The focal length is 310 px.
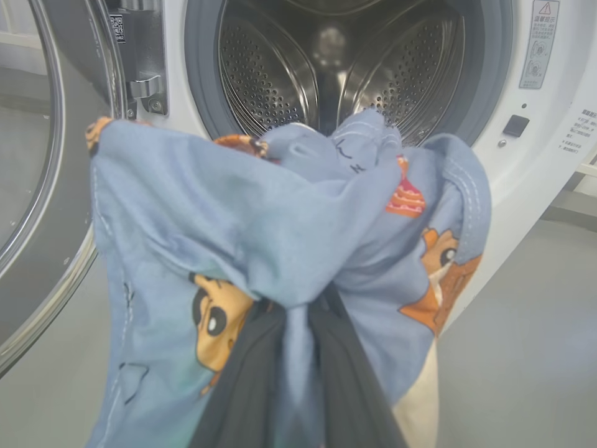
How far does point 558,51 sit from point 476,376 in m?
0.568

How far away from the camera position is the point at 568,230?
1.182m

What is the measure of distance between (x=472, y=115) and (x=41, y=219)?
399mm

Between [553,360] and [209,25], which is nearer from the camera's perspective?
[209,25]

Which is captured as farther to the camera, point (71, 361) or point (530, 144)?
point (71, 361)

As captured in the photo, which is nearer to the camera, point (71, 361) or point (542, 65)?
point (542, 65)

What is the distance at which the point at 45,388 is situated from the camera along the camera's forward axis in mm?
443

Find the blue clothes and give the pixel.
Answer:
(280, 212)

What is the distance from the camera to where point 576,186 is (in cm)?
130.4

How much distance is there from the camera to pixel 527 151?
0.341 m

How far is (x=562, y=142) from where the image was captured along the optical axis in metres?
0.320

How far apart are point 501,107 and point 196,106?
0.336m

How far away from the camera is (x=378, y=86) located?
0.629 meters

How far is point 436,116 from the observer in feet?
1.265

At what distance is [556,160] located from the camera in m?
0.334

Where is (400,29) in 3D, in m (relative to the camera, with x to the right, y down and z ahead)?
(0.189, -0.360, 0.539)

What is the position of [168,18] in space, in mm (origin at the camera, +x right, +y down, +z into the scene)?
(-124, -195, 280)

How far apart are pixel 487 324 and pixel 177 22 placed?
0.819m
